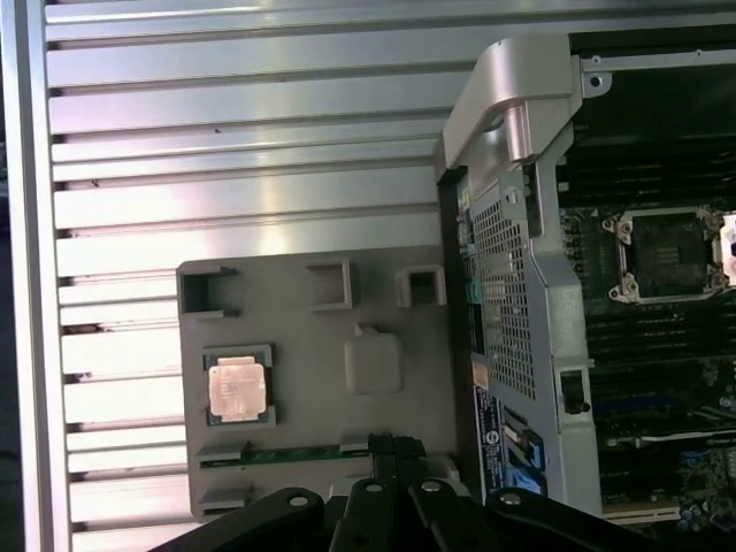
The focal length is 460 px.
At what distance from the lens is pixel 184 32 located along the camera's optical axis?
1.251 feet

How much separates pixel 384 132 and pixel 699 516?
40.0cm

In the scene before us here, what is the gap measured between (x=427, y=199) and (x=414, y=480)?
0.937ft

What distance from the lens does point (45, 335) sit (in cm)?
36.8

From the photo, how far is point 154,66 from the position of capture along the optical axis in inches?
14.95

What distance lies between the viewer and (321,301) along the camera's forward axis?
14.49 inches

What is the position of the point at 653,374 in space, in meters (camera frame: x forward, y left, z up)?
(0.360, -0.228, -0.074)

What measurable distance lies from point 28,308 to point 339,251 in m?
0.26

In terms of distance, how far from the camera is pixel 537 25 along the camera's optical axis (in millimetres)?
387

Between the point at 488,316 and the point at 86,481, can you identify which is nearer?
the point at 488,316

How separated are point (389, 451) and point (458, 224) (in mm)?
241

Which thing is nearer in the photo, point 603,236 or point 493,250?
point 493,250

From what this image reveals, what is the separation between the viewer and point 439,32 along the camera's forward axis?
38.5 centimetres

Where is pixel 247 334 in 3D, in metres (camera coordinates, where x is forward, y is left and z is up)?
(0.366, 0.096, -0.042)

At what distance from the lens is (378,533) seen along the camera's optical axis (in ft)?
0.29

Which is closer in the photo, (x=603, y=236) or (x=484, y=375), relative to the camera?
(x=484, y=375)

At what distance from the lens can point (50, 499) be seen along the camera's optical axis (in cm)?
36.5

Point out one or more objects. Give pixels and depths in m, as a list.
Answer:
- cpu (238, 385): 0.350 m
